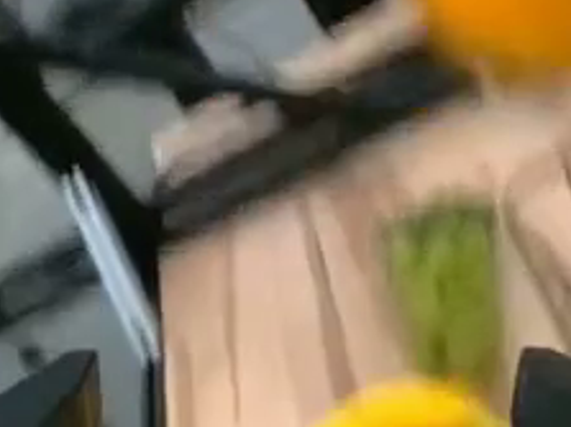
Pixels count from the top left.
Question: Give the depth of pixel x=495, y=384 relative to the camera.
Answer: Depth: 484mm.

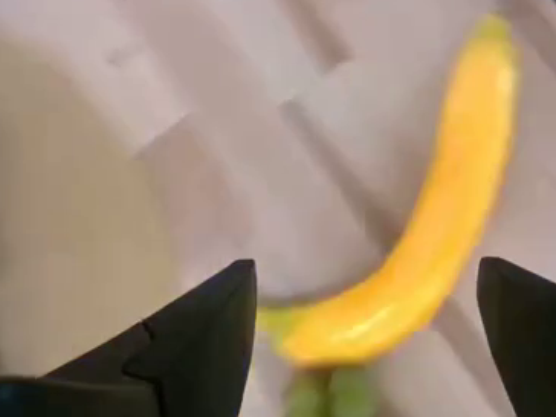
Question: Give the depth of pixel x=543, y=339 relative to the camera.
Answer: Depth: 77mm.

